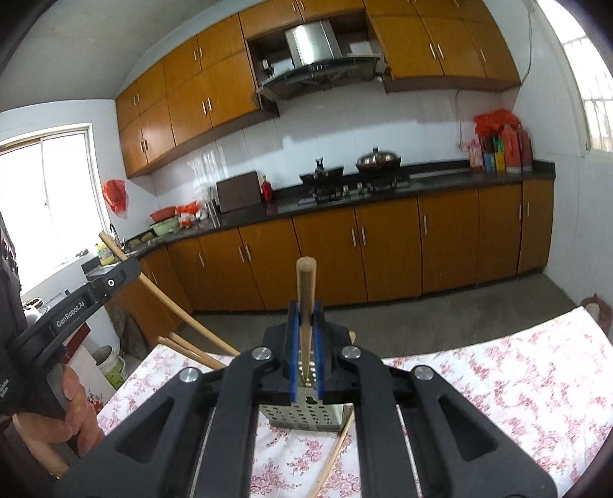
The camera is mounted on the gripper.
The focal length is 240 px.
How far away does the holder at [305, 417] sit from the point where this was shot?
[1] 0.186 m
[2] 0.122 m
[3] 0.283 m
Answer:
[3] 0.283 m
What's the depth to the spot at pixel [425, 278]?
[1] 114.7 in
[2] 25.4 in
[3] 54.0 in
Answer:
[3] 54.0 in
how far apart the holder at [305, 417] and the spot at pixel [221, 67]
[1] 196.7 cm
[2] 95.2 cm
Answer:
[1] 196.7 cm
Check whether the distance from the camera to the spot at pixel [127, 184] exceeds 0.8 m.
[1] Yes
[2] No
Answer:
[1] Yes
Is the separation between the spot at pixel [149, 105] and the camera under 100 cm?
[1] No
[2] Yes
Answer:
[1] No
